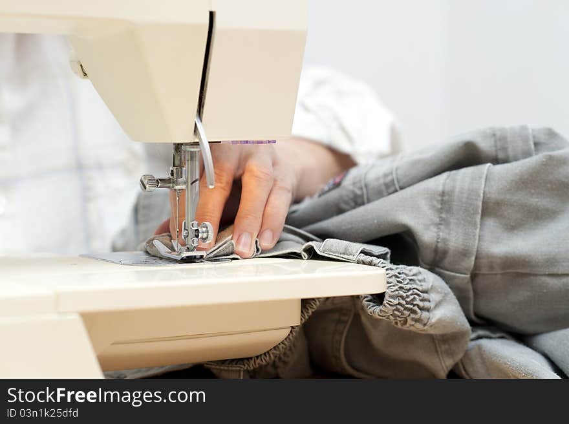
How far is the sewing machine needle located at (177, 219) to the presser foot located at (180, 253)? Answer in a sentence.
Between the sewing machine needle located at (177, 219) and the presser foot located at (180, 253), the distance is 1.8 cm.
